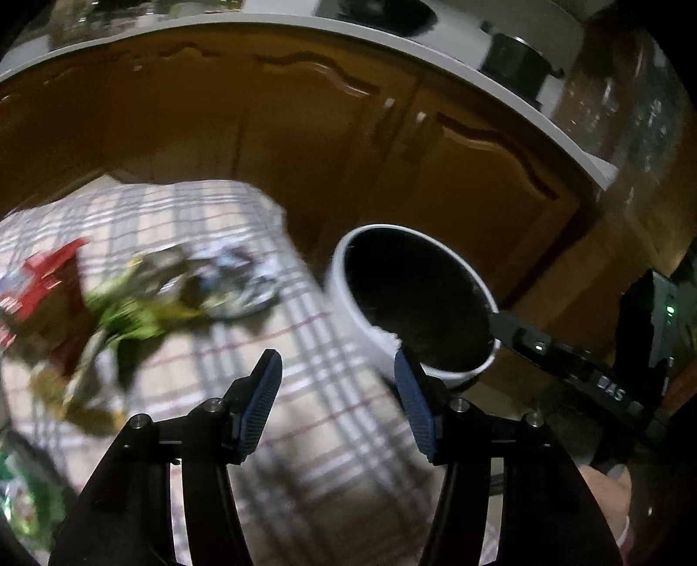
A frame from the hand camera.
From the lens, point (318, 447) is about 15.6 centimeters away.
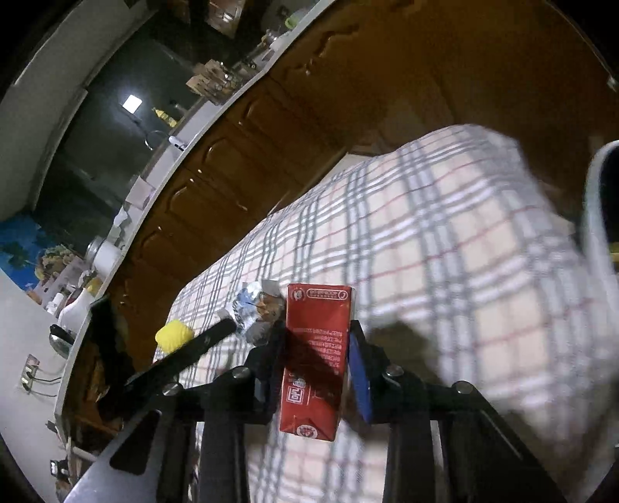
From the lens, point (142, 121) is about 126.7 centimeters away.
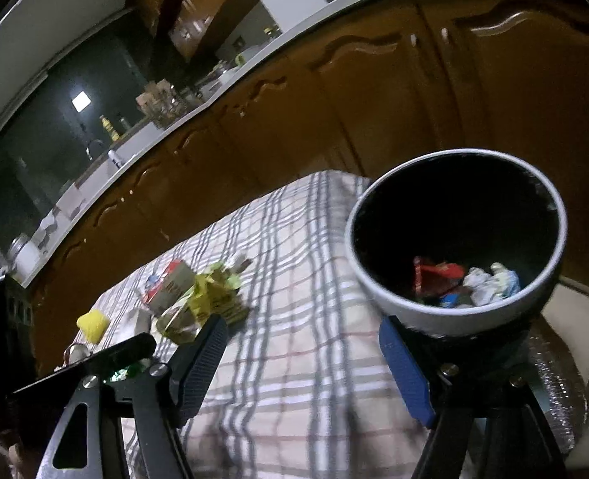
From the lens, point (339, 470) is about 10.1 centimeters away.
